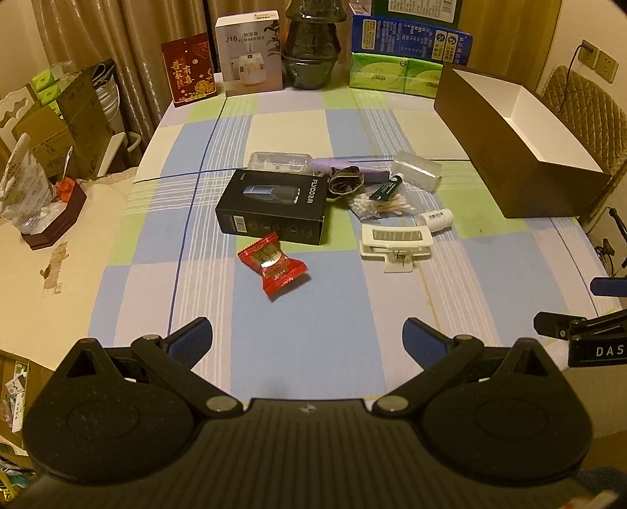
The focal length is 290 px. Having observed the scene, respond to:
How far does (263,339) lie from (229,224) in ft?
0.490

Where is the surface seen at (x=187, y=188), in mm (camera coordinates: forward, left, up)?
(423, 189, 95)

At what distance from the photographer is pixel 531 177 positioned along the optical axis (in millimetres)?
311

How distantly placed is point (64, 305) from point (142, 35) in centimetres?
137.5

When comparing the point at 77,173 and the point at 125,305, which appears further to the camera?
the point at 77,173

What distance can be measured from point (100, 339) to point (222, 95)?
1.900 ft

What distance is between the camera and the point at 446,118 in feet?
1.732

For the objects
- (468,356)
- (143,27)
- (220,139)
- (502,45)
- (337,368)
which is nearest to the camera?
(468,356)

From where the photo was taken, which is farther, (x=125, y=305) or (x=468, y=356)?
(x=125, y=305)

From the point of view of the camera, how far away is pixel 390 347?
279 millimetres

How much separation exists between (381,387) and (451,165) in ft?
1.287

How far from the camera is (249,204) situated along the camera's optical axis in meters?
0.340

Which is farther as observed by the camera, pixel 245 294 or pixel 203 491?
pixel 245 294

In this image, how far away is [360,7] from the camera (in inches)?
20.50

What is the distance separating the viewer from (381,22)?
47.1 cm

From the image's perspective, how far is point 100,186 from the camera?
0.849 meters

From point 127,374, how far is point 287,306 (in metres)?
0.234

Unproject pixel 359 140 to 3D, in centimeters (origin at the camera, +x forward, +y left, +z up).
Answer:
(49.0, -9.1, 19.5)

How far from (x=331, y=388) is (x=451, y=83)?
586mm

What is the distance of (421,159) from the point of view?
16.54 inches

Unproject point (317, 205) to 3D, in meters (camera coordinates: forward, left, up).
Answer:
(0.336, -0.011, 0.051)

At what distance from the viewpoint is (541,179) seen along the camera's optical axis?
1.028 feet

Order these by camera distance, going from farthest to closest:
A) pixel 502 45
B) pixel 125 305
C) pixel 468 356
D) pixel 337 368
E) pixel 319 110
pixel 502 45, pixel 319 110, pixel 125 305, pixel 337 368, pixel 468 356
